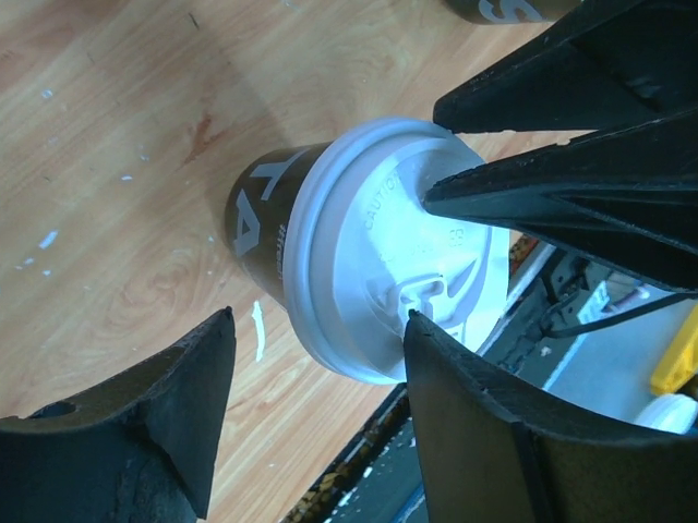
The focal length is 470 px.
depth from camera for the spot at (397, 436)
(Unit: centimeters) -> 33.4
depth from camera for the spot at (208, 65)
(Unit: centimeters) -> 19.8
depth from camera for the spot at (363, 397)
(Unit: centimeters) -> 30.2
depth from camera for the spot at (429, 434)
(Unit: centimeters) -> 11.4
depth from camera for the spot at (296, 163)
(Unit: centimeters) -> 17.7
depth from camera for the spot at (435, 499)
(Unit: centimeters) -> 10.8
